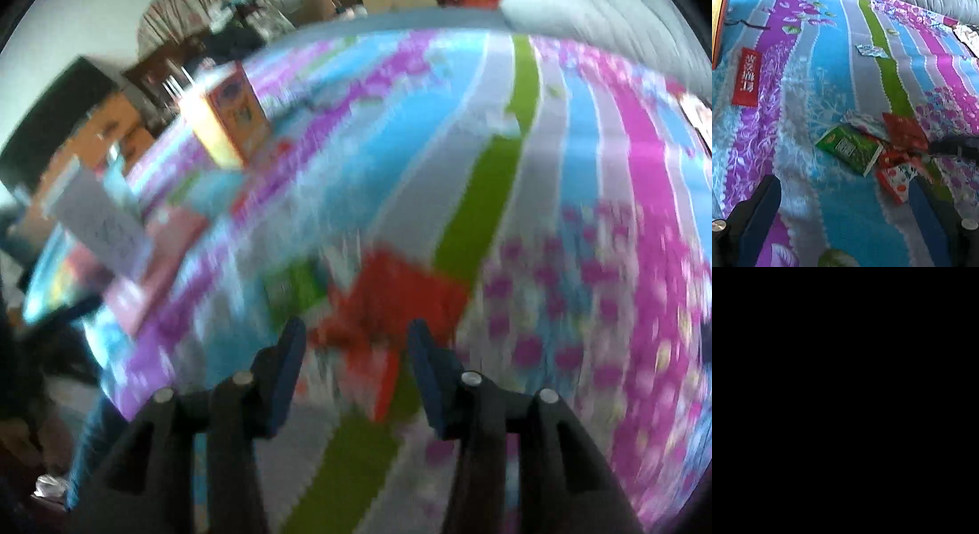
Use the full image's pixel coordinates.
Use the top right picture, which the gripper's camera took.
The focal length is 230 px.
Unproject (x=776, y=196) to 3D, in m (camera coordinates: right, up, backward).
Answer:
(-0.033, -0.030, -0.105)

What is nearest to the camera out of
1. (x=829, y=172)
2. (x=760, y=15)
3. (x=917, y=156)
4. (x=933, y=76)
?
(x=829, y=172)

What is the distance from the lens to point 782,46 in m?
0.387

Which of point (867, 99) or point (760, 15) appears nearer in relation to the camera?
point (867, 99)

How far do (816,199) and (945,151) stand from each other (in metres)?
0.138

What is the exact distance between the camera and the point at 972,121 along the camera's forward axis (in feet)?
1.457

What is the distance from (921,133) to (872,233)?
168 millimetres

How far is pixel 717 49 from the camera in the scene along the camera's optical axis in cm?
28.8

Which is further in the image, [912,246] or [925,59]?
[925,59]

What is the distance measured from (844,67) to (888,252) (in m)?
0.311

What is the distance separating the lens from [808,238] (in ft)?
0.664

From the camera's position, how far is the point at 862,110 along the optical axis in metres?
0.350

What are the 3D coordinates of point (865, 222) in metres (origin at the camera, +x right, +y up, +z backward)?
(0.020, -0.094, -0.233)

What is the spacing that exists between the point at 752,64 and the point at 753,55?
2.6 centimetres

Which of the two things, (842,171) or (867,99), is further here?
(867,99)

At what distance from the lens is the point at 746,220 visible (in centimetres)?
7.6

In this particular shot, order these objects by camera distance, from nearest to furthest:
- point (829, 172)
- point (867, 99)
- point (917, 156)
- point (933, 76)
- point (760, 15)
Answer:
point (829, 172)
point (917, 156)
point (867, 99)
point (760, 15)
point (933, 76)

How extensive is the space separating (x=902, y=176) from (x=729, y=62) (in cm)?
30.0

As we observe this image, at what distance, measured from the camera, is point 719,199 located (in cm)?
19.2

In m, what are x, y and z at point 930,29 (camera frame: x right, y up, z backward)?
(0.309, 0.373, -0.747)

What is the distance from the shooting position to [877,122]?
0.325 m

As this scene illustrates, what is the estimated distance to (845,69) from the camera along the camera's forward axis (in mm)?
405

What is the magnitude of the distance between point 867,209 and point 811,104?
0.162 meters
